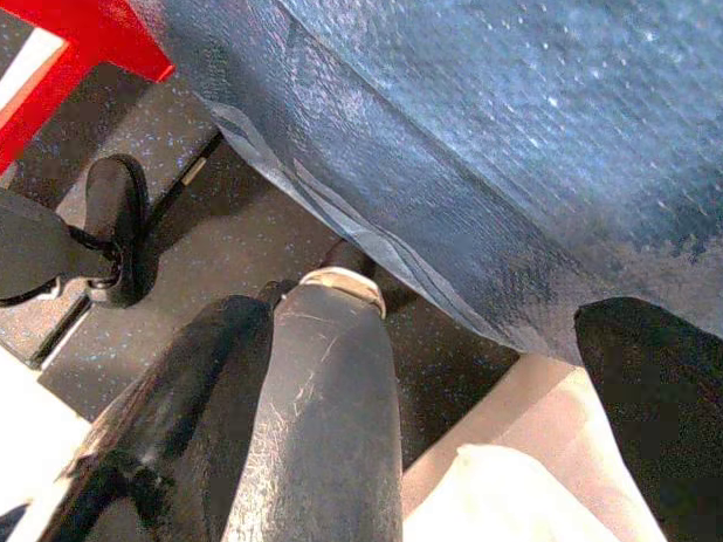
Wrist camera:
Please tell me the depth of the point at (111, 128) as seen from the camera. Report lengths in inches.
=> around 23.2 inches
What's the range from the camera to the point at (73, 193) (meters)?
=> around 0.604 meters
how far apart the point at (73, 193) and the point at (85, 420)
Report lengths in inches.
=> around 12.5 inches
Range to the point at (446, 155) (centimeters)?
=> around 11.7 centimeters
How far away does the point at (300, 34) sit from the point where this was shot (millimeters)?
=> around 121 millimeters
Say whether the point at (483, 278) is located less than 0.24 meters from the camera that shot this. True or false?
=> true
